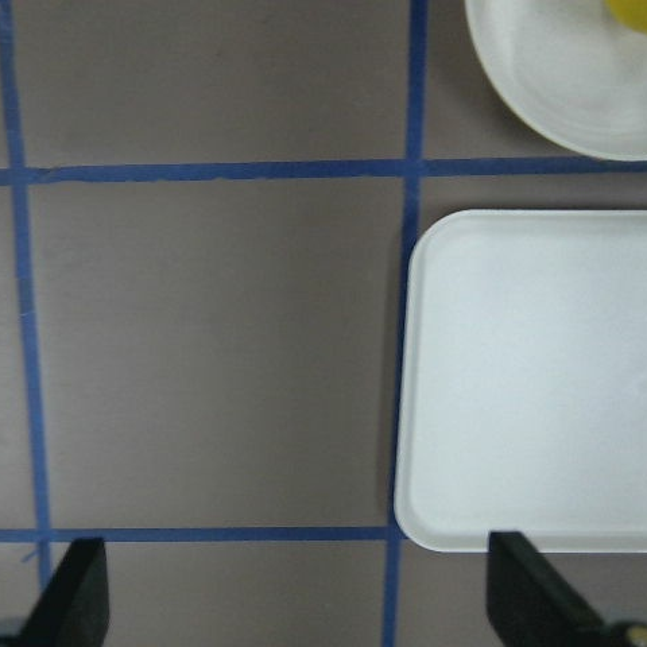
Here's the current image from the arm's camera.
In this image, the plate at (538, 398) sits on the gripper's right.
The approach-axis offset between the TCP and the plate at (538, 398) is 24.3 cm.
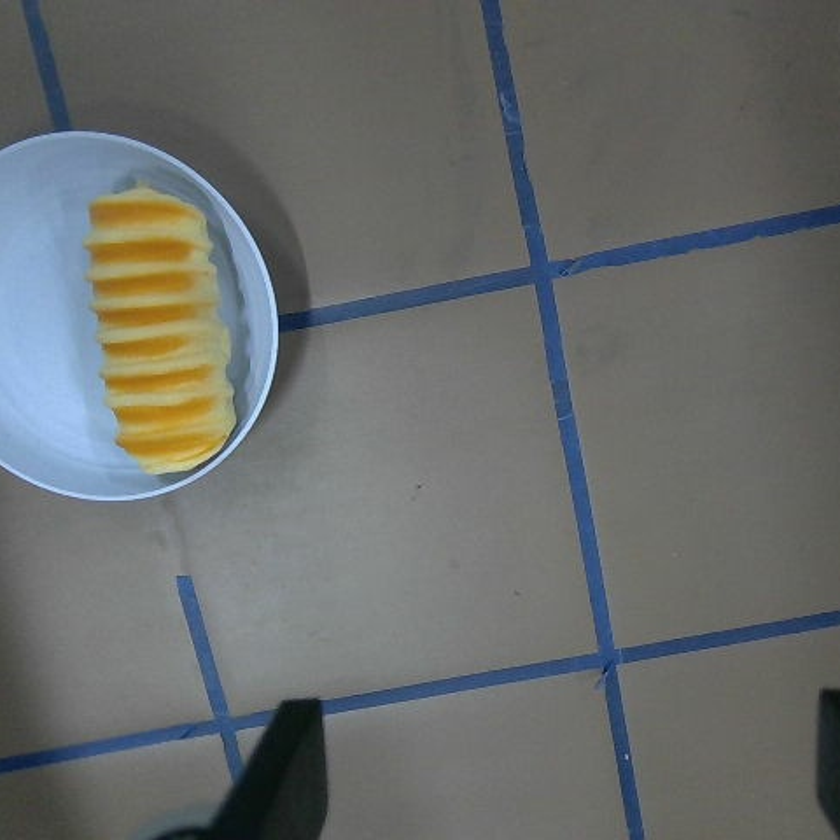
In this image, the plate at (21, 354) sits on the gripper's left.
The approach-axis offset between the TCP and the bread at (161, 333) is 27.3 cm.
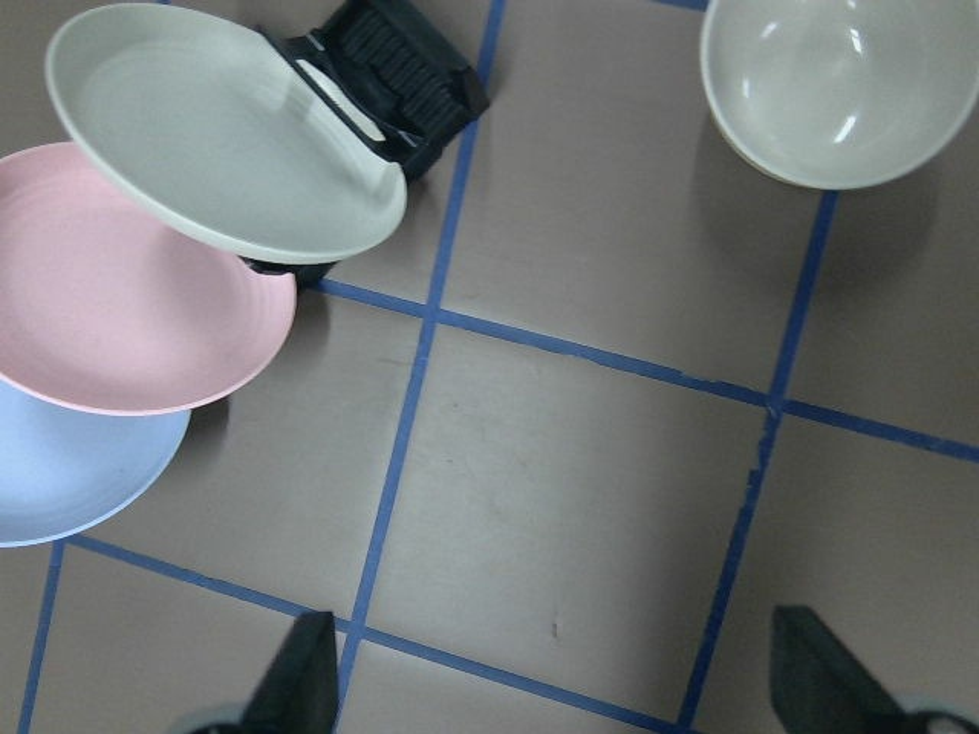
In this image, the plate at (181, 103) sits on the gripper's left.
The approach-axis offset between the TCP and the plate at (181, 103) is 27.4 cm.
